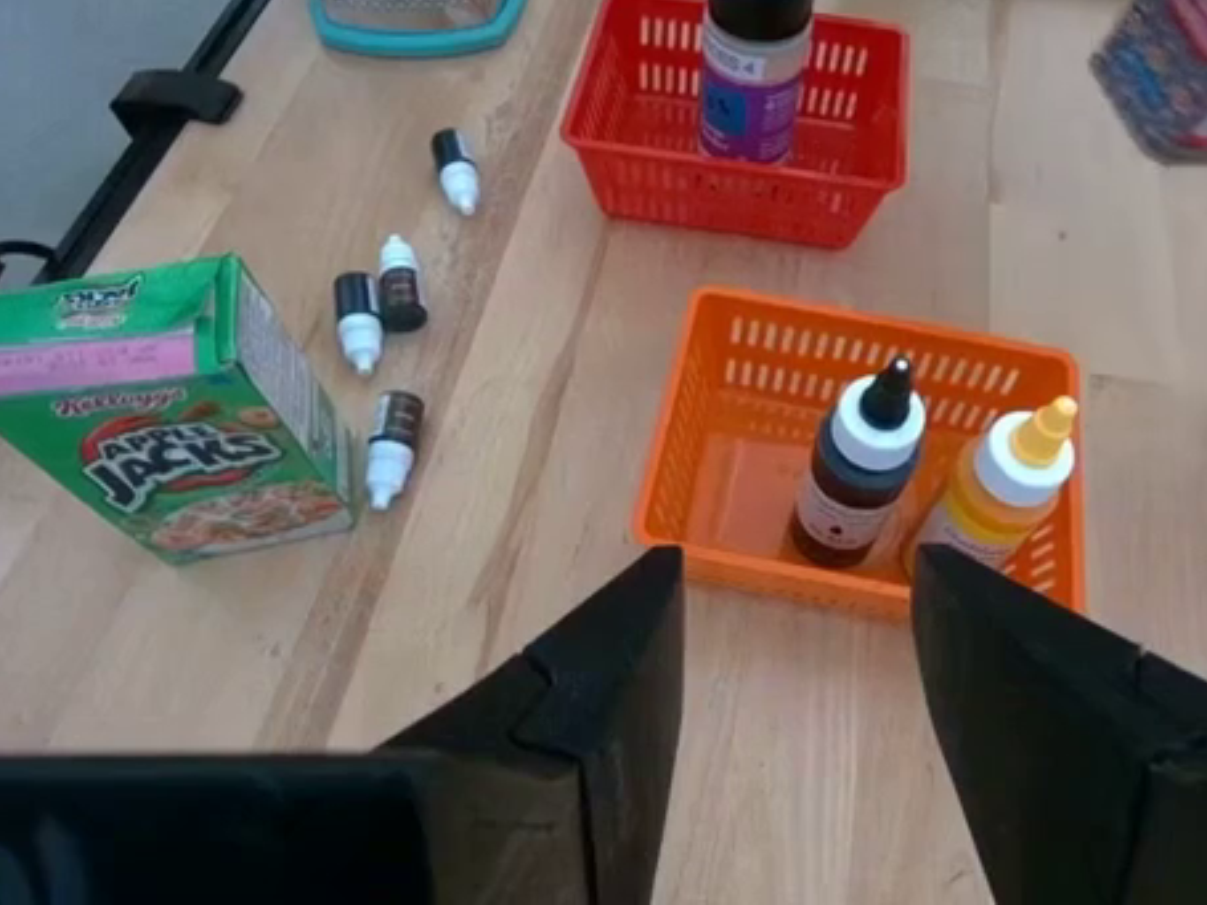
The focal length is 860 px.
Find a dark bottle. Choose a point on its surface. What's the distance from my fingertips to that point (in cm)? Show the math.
Where the fingertips would meet: pixel (795, 580), depth ≈ 10.9 cm
Dark bottle: pixel (863, 463), depth ≈ 26.6 cm
Ahead = object depth - fingertip depth = 26.6 - 10.9 = 15.7 cm
Right of the fingertips ≈ 3.6 cm
Down from the fingertips ≈ -1.0 cm
Distance = √(ahead² + right² + down²) = √(15.7² + 3.6² + (-1.0)²) = 16.1 cm
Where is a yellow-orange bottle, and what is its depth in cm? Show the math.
Location: (1012, 471)
Edges: (955, 464), (1045, 516)
Size in the image = √((1045 - 955)² + (516 - 464)²) = 104 px
Physical size ≈ 3.2 cm
Depth = focal length × physical size / size in the image = 860 × 3.2 / 104 = 26.5 cm
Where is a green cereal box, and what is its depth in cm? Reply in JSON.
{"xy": [133, 372], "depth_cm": 23.5}
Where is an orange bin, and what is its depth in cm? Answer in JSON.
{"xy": [775, 351], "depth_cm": 35.3}
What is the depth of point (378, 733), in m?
0.304
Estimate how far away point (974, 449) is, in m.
0.273
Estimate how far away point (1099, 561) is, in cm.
35.3
